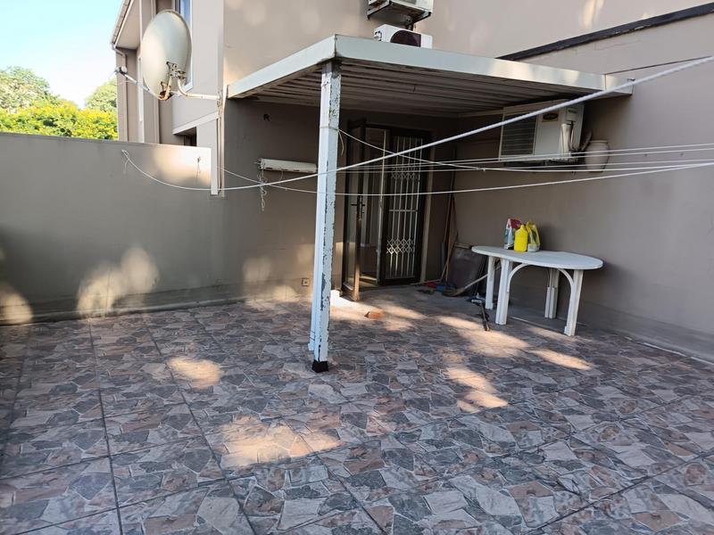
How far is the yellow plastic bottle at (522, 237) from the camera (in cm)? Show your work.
Edge pixels: (522, 223), (520, 252)
Physical span ≈ 30.2 cm
Apparent span = √((522 − 520)² + (252 − 223)²) = 29 px
Focal length ≈ 490 px
Depth = focal length × physical span ÷ apparent span = 490 × 30.2 ÷ 29 = 510.3 cm
